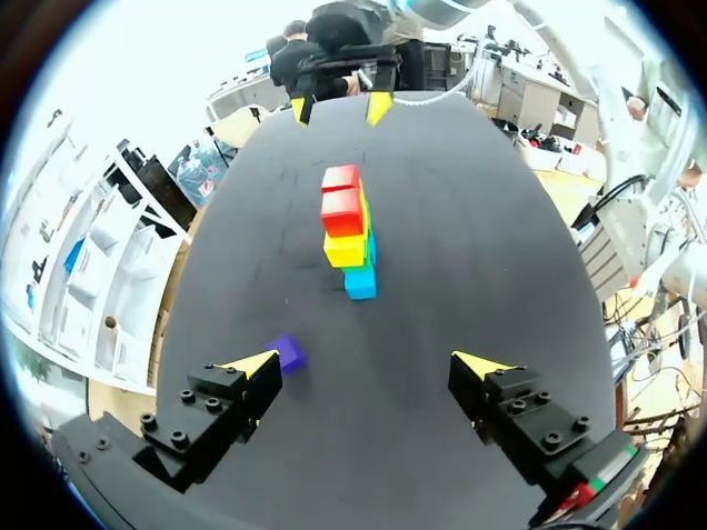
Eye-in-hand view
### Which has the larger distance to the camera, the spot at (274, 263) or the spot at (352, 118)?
spot at (352, 118)

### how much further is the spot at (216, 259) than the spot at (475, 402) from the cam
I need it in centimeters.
27.3

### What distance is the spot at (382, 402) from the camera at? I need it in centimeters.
20.6

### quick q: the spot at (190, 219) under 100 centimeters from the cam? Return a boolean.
false

